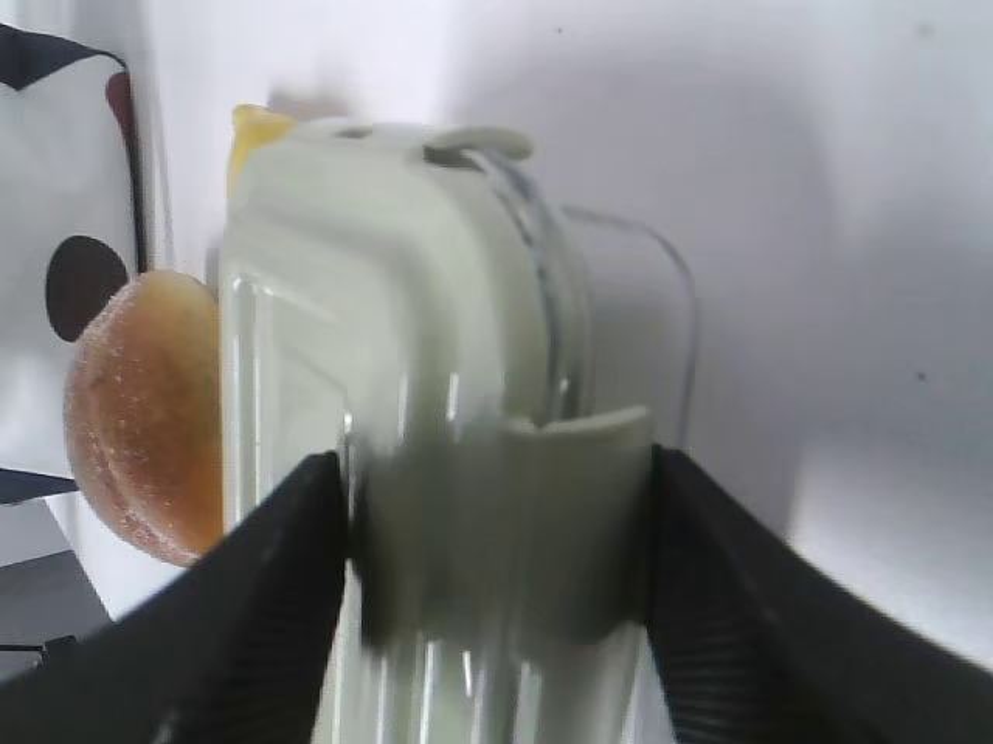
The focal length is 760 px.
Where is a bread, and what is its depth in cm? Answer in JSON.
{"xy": [143, 386], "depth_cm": 27.6}
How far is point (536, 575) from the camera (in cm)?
9.5
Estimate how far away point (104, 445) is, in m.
0.273
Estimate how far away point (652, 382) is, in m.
0.152
